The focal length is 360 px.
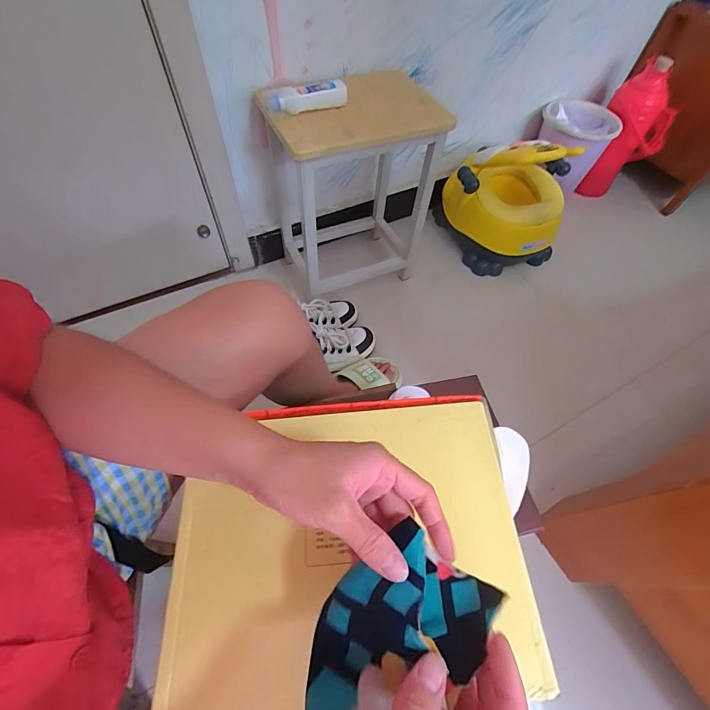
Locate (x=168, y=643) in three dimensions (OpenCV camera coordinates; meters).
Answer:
(-0.144, 0.222, 0.275)

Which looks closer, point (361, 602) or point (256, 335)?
point (361, 602)

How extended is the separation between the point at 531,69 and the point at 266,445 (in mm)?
1249

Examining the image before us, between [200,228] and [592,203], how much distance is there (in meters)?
1.37

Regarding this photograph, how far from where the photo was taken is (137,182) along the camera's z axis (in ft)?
2.87

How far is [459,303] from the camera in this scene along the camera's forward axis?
1125 mm

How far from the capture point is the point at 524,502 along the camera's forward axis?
0.41m

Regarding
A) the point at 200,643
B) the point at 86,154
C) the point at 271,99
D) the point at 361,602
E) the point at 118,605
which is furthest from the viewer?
the point at 86,154

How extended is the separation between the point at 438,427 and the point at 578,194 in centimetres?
140.3

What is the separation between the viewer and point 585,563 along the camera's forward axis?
2.002 ft

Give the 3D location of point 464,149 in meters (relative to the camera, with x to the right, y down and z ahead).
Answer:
(0.335, -0.626, 1.093)

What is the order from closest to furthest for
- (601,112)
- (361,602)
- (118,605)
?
(361,602) < (118,605) < (601,112)

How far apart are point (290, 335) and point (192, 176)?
698 mm

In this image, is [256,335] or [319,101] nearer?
[256,335]

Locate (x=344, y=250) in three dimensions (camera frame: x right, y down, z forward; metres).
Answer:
(-0.035, -0.333, 1.143)

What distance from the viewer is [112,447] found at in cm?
25.3

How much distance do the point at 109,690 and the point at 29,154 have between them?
108.0cm

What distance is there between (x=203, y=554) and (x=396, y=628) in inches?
7.19

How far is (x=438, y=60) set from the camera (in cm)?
83.0

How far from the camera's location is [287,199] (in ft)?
3.18

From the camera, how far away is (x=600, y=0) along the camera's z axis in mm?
948

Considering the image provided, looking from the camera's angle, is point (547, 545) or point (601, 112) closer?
point (547, 545)

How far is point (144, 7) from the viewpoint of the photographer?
0.67 m
